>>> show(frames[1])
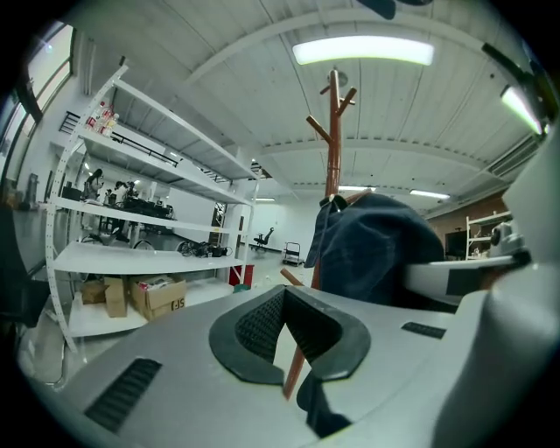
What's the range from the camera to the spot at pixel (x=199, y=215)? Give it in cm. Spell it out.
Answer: Three hundred seventy-five centimetres.
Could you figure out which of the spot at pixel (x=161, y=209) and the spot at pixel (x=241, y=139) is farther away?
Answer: The spot at pixel (x=241, y=139).
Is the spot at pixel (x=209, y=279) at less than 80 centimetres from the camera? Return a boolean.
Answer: False
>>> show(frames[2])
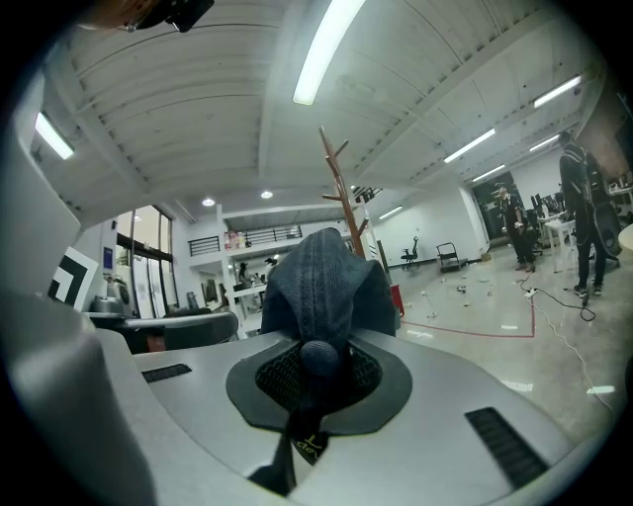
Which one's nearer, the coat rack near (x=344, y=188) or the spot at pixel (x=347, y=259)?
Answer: The spot at pixel (x=347, y=259).
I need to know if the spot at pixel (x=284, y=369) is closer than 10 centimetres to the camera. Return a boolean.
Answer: True
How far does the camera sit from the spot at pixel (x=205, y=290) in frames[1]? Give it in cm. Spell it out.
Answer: One hundred forty-eight centimetres.
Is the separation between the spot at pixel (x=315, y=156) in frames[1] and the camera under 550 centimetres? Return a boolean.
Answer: True
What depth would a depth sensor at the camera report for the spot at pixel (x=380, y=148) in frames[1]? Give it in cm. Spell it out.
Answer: One hundred seventy-seven centimetres.
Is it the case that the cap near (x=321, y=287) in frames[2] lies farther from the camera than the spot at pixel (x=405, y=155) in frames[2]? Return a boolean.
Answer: False
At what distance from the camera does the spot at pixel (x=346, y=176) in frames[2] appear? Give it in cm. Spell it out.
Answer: Two hundred eighty-eight centimetres.
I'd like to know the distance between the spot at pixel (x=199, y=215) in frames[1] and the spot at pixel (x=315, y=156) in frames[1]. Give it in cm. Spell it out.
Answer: Three hundred seventy-one centimetres.
